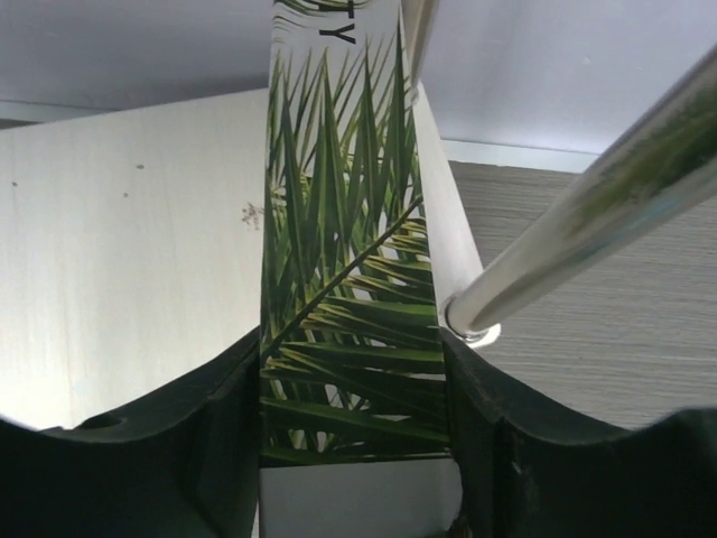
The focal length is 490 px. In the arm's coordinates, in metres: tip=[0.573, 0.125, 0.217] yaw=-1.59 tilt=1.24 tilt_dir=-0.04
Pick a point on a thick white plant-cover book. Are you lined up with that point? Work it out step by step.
Thick white plant-cover book: at (351, 281)
Where the gripper would land, going straight down: (350, 333)
Gap right in the picture ≈ -0.002 m
Gap up in the picture ≈ 0.002 m
Picture right, in the arm's axes = (cos(yaw), sin(yaw)) = (cos(-1.59), sin(-1.59)) = (-0.019, -1.000)
Picture up, in the arm's axes = (-sin(yaw), cos(yaw)) = (1.000, -0.019)
Move = gap right × picture right + gap up × picture up = -0.002 × (-0.019, -1.000) + 0.002 × (1.000, -0.019) = (0.002, 0.002) m
Target = tip + move = (0.573, 0.125) + (0.002, 0.002) = (0.575, 0.127) m
Length of the move = √(0.002² + 0.002²) = 0.003 m
Lined up (within 0.02 m)? 0.003 < 0.02, so yes
